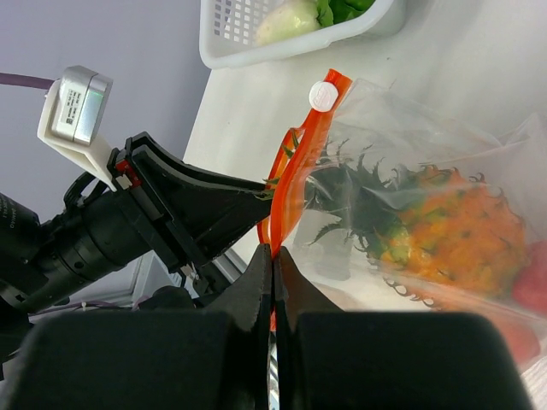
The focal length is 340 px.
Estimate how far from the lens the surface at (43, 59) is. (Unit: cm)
about 46.4 cm
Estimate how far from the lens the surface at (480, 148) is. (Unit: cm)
about 30.7 cm
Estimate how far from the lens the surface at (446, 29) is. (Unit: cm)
about 32.8 cm
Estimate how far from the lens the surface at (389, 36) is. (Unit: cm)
about 36.7 cm
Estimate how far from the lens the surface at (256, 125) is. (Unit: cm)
about 51.0 cm
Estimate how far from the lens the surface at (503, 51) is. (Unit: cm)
about 29.7 cm
